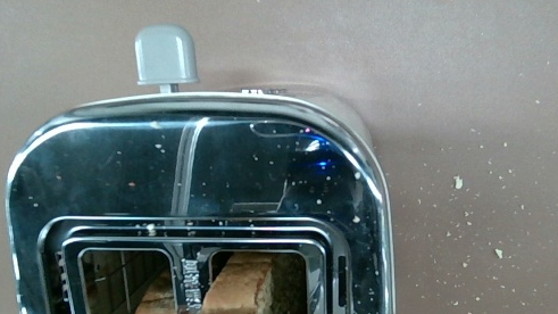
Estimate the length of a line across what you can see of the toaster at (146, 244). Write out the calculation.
Physical size ≈ 14.7 cm
Opposite edges: (10, 244), (391, 244)
Size in pixels = 391 - 10 = 381 px
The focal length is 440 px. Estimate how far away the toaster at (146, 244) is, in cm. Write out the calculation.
Distance = focal length · physical size / size in pixels = 440 · 14.7 / 381 = 17.0 cm
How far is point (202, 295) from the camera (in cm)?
16.8
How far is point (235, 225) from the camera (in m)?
0.159
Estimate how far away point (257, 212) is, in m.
0.157
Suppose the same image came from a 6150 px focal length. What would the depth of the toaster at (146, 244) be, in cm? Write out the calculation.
Distance = focal length · physical size / size in pixels = 6150 · 14.7 / 381 = 237.3 cm
